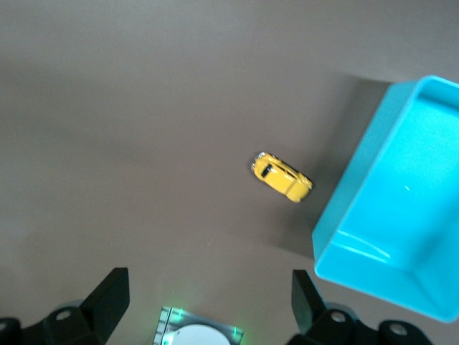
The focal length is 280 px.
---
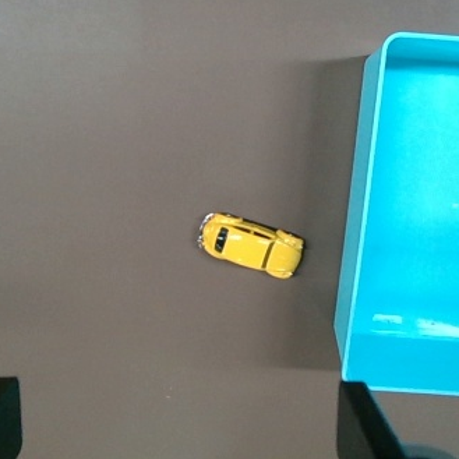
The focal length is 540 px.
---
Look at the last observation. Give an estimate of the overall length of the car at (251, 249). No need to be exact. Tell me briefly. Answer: Best guess, 11 cm.
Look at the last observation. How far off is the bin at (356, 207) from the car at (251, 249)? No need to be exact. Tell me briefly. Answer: Around 11 cm, point to point.
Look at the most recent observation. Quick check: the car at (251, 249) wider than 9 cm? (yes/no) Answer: no
